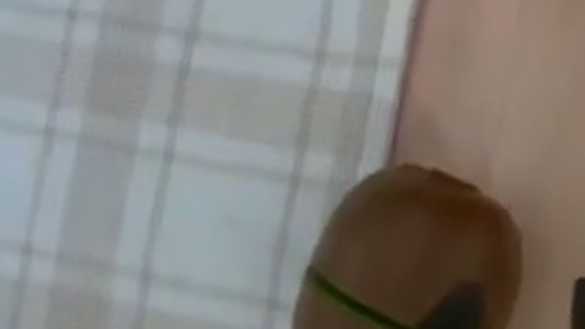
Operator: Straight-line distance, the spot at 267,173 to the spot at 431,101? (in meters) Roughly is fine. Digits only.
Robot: 0.05
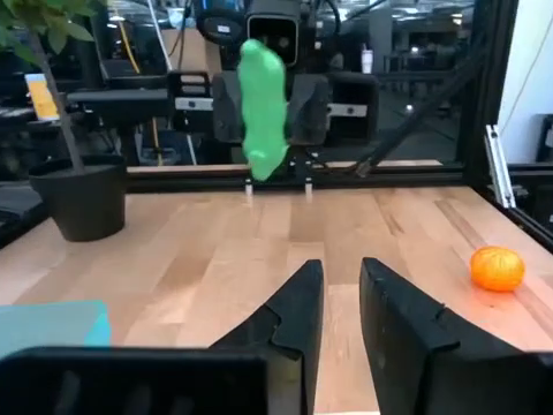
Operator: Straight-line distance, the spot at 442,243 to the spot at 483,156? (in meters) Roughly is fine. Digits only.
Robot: 0.27
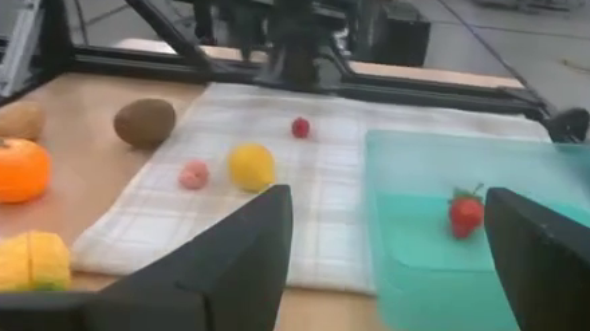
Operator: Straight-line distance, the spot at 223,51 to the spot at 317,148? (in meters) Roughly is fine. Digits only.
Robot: 0.33
